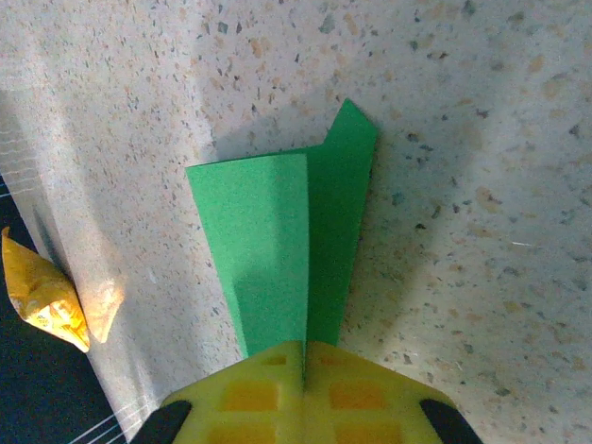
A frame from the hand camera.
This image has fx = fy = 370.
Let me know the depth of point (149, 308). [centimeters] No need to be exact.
The depth is 26 cm.
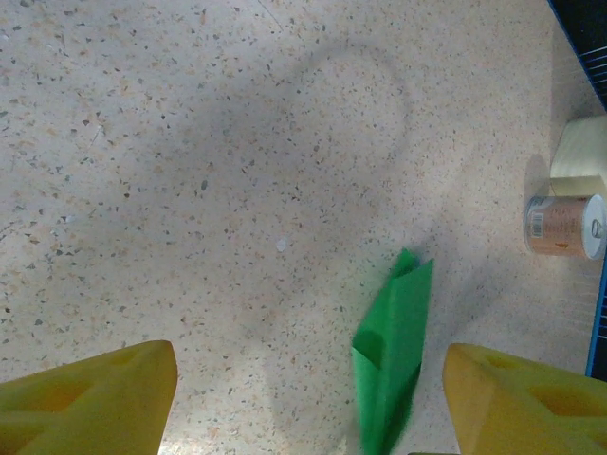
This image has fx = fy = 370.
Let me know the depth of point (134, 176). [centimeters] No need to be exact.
The depth is 19 cm.
